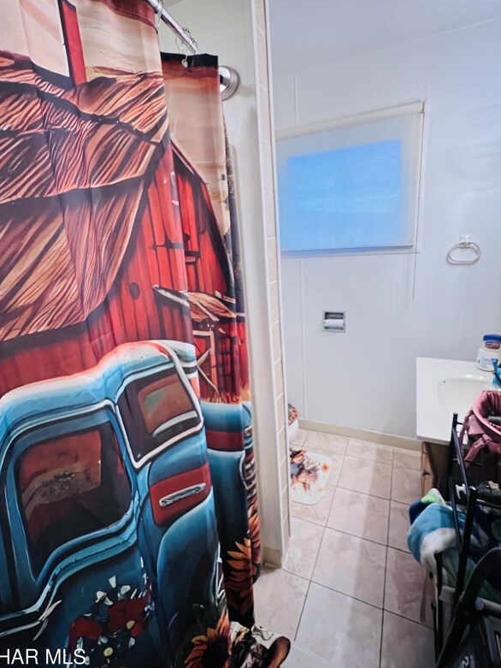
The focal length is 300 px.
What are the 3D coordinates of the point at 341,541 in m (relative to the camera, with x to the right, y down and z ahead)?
(0.47, 1.06, 1.57)

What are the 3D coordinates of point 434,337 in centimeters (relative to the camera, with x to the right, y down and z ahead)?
(115, 2, 185)

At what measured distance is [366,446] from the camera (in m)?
2.22

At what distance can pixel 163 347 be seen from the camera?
0.73 m

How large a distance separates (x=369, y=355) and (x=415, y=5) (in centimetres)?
178

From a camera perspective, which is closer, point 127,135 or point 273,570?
point 127,135

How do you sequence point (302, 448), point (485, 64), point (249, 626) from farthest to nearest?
point (302, 448) > point (485, 64) > point (249, 626)

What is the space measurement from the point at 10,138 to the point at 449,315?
2.06 metres

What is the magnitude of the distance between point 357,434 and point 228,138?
6.92 ft

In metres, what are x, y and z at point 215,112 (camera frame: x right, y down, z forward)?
(-0.10, -0.63, 0.84)

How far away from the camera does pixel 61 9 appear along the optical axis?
0.51 meters

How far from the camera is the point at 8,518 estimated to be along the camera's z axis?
18.8 inches

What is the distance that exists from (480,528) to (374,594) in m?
0.76

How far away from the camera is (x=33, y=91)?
450mm

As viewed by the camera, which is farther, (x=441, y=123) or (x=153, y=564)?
(x=441, y=123)

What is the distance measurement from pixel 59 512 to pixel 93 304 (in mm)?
379

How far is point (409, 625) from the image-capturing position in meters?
1.21

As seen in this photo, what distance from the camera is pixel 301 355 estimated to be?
2.31 metres

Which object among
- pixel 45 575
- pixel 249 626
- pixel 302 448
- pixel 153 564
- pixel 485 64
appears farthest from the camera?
pixel 302 448

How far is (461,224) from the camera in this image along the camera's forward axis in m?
1.64

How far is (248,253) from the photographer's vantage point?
111cm

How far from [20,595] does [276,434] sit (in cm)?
92

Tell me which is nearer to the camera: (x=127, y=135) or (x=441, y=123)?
(x=127, y=135)
